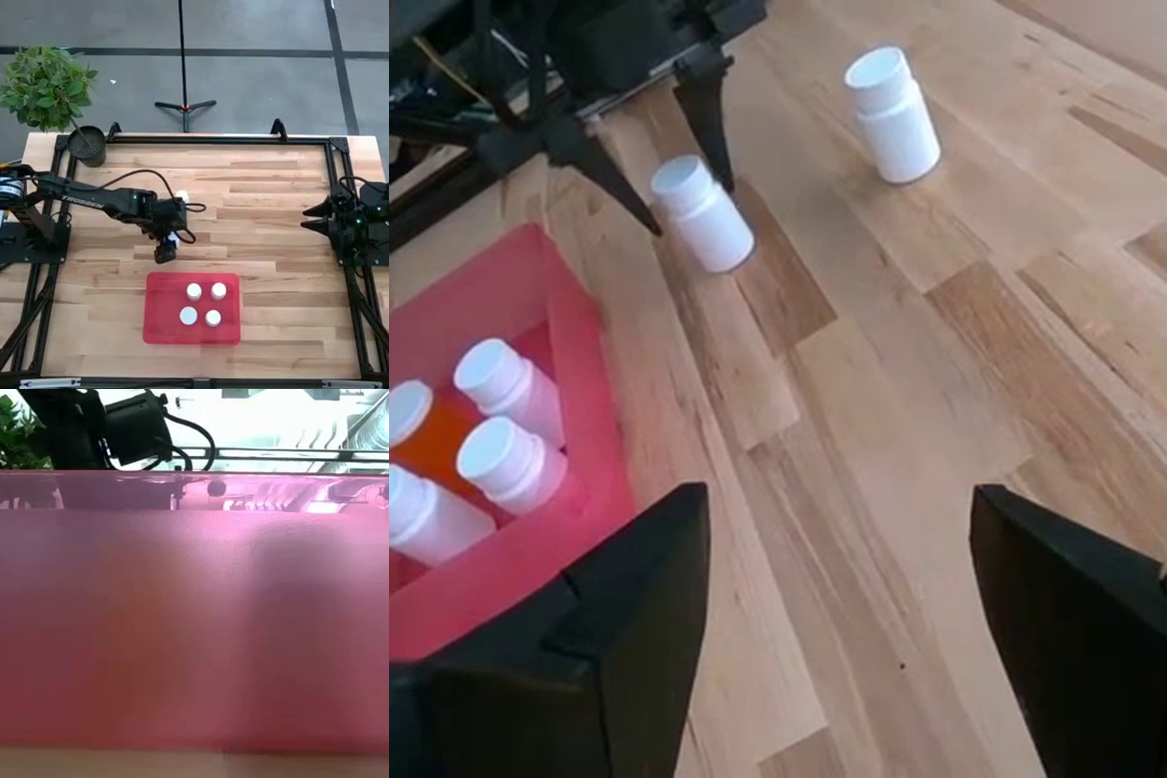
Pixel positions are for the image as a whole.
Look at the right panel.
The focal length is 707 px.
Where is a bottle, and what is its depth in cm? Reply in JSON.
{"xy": [703, 212], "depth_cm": 43.3}
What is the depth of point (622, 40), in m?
0.346
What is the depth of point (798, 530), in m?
0.330
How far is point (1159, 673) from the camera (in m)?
0.062
